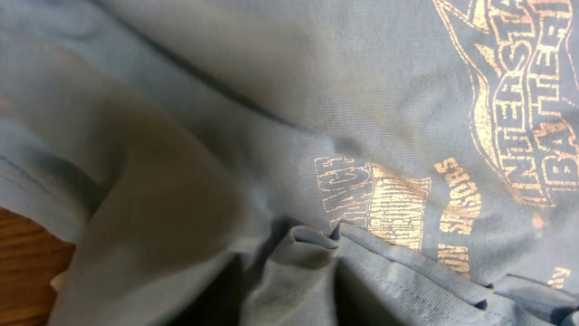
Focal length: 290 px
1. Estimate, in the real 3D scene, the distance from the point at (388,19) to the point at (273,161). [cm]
6.8 centimeters
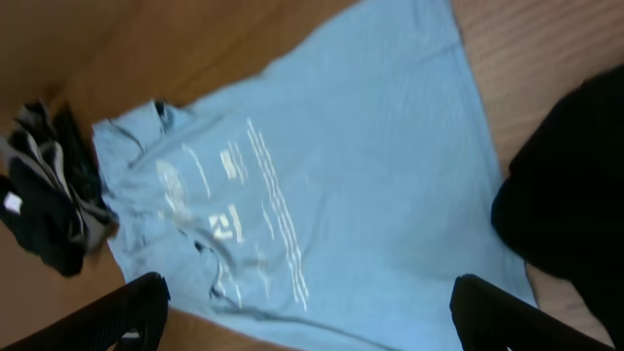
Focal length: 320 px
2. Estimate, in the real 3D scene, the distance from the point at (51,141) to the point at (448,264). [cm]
70.0 centimeters
